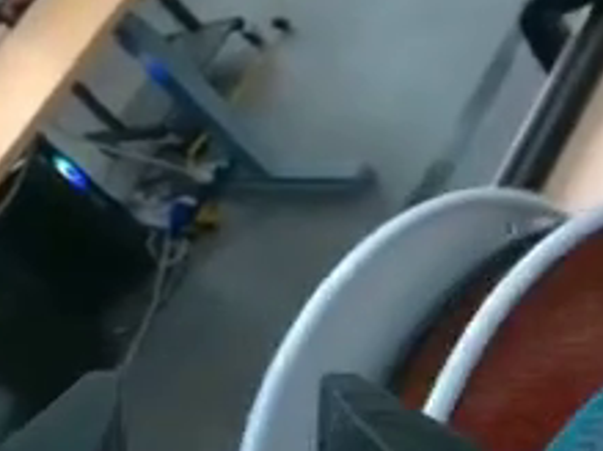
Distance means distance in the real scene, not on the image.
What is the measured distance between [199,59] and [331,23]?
1.681 ft

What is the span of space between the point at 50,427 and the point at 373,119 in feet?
8.138

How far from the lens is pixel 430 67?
251.7cm

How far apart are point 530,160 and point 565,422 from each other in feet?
1.248

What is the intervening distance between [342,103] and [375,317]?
245.4cm

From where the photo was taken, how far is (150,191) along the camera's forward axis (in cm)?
296.6

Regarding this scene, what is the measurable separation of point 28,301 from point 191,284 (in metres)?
0.476

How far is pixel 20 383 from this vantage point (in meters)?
2.258

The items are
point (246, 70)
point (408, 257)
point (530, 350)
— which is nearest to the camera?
point (530, 350)

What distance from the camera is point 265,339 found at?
87.23 inches

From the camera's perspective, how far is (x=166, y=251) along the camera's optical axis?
8.835ft

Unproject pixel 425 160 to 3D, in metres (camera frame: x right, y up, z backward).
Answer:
(0.290, 0.156, -2.278)

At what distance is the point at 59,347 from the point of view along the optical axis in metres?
2.392

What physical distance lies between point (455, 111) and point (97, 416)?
2295mm

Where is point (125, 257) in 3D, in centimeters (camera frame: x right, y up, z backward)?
(-54.6, -9.8, -269.8)

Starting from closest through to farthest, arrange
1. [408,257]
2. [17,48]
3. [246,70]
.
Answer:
[408,257], [17,48], [246,70]

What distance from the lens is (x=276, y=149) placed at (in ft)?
8.768

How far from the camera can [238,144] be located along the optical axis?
2.446 m

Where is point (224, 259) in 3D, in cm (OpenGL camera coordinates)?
(-22.8, -10.0, -255.9)

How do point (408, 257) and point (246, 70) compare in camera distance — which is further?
point (246, 70)

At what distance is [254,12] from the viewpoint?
3.425 metres

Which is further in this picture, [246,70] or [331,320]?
[246,70]
